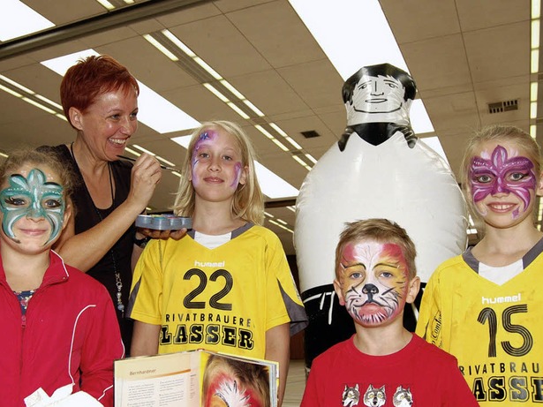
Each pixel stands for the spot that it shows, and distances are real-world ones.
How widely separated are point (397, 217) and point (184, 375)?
3.46ft

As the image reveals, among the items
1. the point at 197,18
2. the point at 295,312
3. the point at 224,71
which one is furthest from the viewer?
the point at 224,71

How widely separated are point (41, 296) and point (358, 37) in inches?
165

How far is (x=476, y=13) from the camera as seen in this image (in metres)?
5.04

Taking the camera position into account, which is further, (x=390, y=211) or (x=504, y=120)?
(x=504, y=120)

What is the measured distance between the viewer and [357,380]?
5.48ft

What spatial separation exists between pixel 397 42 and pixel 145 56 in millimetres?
2249

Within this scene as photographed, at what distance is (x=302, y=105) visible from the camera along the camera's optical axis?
6.89 metres

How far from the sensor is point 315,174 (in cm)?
254

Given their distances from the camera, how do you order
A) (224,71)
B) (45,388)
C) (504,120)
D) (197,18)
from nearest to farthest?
(45,388), (197,18), (224,71), (504,120)

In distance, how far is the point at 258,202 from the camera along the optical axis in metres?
2.41

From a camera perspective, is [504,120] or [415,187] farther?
[504,120]

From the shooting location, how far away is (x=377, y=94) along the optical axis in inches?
98.2

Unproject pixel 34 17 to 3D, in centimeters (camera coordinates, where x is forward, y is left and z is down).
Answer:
(508, 191, -150)

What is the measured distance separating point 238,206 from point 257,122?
202 inches

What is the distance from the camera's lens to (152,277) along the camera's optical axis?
2.15 metres

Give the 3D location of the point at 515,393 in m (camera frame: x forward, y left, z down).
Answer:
(1.75, -0.68, 0.53)

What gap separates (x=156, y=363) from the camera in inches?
60.7

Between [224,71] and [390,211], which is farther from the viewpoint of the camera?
[224,71]

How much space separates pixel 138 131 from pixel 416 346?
6.39 meters

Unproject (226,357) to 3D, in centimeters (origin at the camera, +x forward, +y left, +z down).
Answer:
(162, 12, 39)

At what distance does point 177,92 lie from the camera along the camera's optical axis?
6.48m

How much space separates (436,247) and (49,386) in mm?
1377
